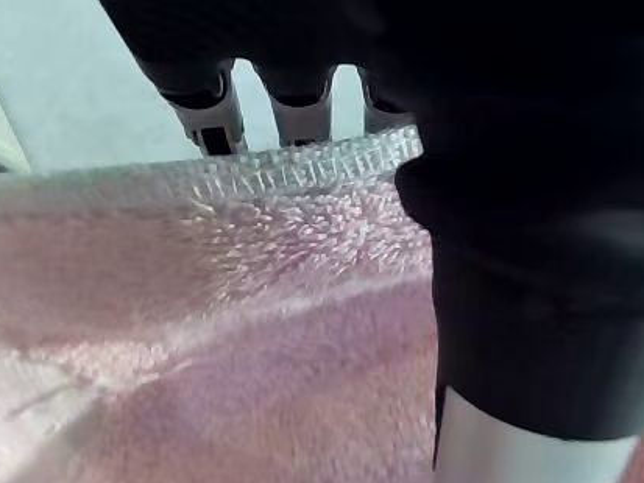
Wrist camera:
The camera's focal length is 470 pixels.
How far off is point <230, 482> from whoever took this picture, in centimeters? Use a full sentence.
Point <230, 482> appears at a camera distance of 12.9 cm.

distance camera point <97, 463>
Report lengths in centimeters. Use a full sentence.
The distance between the lens and point <97, 463> is 14.4 cm.

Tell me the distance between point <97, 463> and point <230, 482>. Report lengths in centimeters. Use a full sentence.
A string stretched from point <97, 463> to point <230, 482> would measure 4.2 cm.

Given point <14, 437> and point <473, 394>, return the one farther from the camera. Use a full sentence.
From the camera's viewpoint, the farther of point <14, 437> and point <473, 394> is point <14, 437>.

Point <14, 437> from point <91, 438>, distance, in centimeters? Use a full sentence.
Between point <14, 437> and point <91, 438>, the distance is 2.3 cm.

